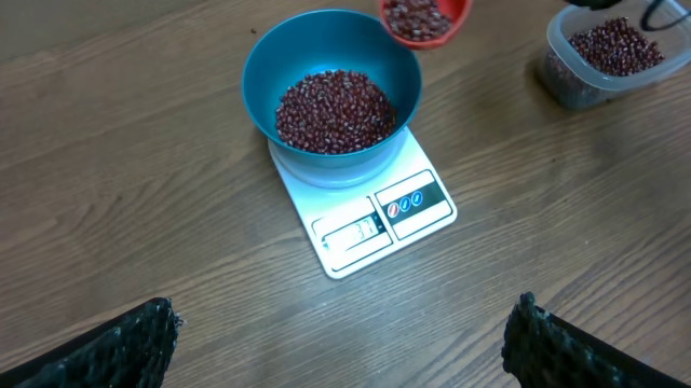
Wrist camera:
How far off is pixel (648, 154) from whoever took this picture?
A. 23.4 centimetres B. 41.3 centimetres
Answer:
B. 41.3 centimetres
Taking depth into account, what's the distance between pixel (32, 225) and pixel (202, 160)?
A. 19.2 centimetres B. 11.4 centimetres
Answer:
A. 19.2 centimetres
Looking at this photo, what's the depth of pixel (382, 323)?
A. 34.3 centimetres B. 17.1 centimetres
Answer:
A. 34.3 centimetres
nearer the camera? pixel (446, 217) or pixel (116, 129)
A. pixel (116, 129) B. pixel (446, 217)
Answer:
B. pixel (446, 217)
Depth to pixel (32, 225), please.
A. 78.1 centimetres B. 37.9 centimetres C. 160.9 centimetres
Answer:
B. 37.9 centimetres
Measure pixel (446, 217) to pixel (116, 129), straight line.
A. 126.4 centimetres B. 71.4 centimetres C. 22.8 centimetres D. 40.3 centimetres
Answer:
D. 40.3 centimetres
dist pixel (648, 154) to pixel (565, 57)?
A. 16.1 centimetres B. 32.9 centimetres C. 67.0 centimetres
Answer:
A. 16.1 centimetres
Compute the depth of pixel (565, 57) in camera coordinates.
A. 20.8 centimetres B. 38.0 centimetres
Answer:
B. 38.0 centimetres
